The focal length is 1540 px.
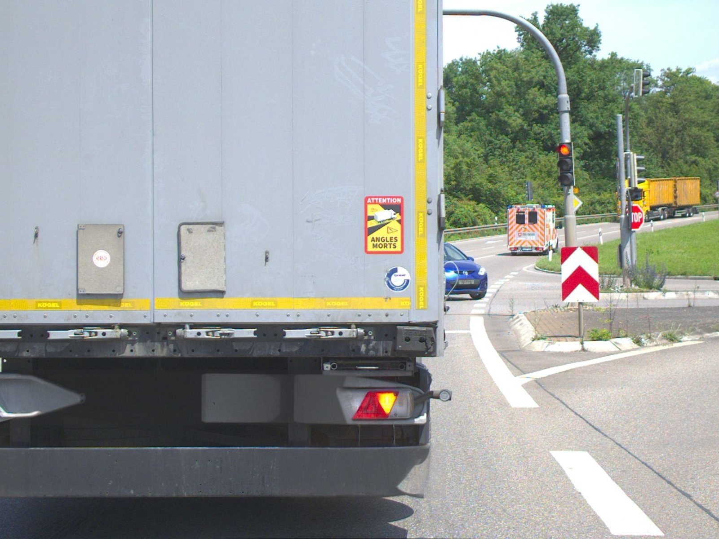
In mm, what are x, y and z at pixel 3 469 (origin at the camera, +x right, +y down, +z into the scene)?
(-1578, 880, 6815)

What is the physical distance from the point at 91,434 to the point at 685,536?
305cm

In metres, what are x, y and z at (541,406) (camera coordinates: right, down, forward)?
(1.67, 1.25, 14.17)

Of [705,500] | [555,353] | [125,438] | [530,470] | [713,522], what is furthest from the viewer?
[555,353]

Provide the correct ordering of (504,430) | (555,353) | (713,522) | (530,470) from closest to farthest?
(713,522)
(530,470)
(504,430)
(555,353)

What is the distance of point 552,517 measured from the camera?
8.33 metres

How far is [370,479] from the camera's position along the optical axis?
6.76m

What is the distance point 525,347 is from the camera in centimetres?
2131

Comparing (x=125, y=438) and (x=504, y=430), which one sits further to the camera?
(x=504, y=430)

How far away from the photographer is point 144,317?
6689 mm

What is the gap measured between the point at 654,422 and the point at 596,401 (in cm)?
179

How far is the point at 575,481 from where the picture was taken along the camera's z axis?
9608mm

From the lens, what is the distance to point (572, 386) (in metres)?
16.0

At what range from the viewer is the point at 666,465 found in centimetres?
1043

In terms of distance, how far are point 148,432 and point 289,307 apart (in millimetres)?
916

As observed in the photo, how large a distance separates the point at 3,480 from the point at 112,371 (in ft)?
6.45

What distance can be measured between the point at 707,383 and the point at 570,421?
11.8 ft

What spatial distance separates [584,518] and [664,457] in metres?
2.61

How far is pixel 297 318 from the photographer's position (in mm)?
6662

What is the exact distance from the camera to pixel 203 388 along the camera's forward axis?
11.0 m

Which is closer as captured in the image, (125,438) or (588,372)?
(125,438)

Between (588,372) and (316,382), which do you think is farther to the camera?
(588,372)

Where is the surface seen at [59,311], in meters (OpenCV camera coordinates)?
(-1.31, 0.18, 6.71)
